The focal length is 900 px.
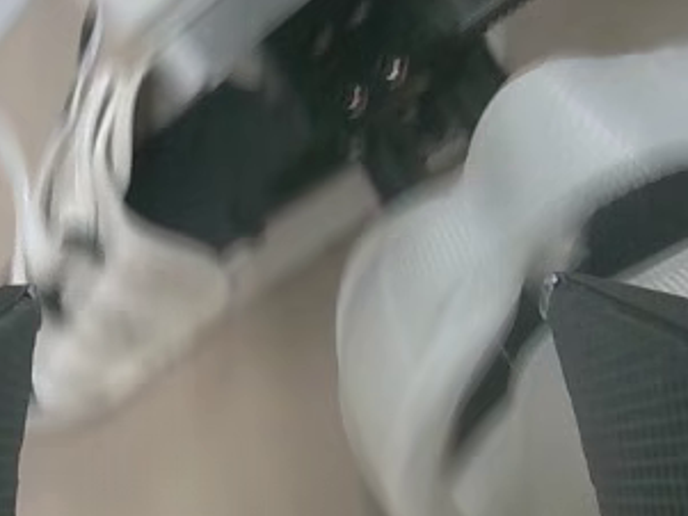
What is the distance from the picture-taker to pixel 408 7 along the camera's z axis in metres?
0.194

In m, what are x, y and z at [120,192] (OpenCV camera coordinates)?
(-0.074, -0.022, 0.294)

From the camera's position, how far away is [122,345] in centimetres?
32.2

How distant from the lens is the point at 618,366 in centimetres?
9.3

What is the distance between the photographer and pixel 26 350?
9.1 centimetres

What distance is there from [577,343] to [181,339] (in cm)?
24.8

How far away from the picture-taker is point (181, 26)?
0.145 meters

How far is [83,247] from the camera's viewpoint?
298 mm

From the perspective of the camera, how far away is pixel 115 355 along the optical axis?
325 millimetres

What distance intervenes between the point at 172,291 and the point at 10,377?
0.224 meters

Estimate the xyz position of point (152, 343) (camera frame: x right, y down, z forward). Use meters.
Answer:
(-0.070, 0.032, 0.328)

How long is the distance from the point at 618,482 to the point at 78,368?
0.869ft

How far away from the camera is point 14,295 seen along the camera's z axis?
0.092 metres

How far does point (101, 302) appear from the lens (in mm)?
303

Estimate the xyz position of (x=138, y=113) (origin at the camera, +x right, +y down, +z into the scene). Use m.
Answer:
(-0.069, -0.049, 0.299)
